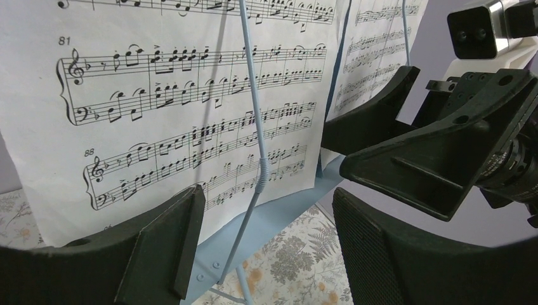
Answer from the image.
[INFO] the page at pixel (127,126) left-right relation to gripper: left
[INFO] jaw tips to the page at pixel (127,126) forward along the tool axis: 5 millimetres
